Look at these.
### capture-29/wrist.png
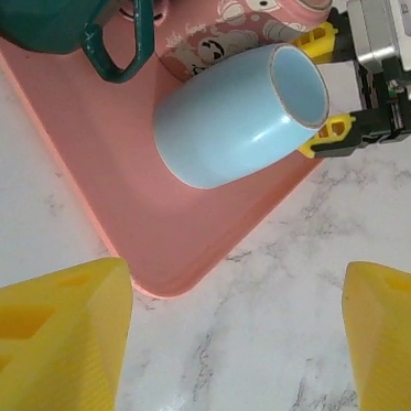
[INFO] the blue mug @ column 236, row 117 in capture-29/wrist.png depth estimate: 267 millimeters
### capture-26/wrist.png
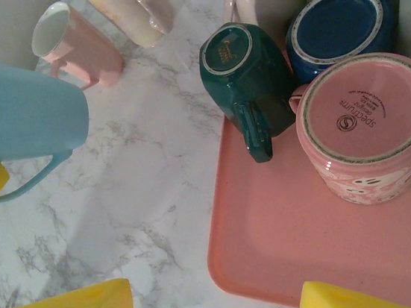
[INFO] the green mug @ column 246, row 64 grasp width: 73 millimeters
